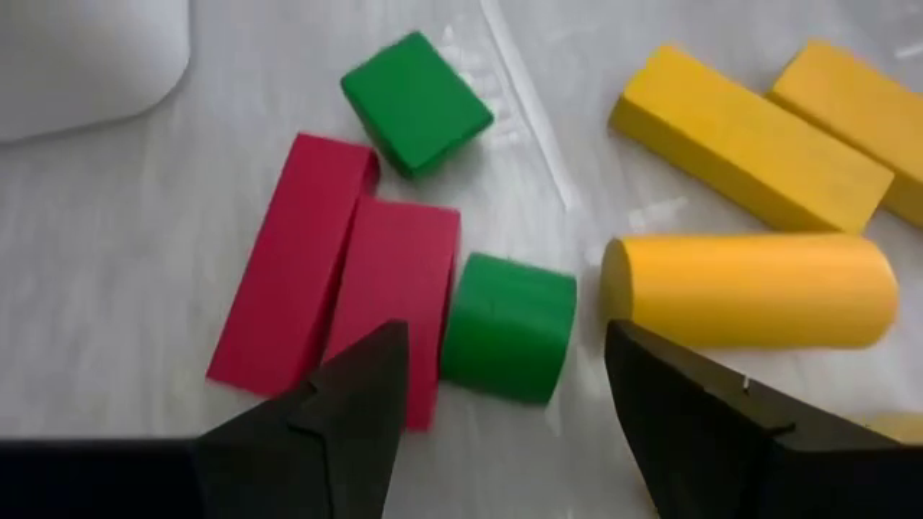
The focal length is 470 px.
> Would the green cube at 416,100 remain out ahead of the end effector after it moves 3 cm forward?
Yes
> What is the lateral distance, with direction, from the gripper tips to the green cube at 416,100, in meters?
0.023 m to the left
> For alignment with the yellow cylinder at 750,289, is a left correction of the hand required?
No
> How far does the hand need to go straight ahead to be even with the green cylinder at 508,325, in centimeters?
0.7 cm
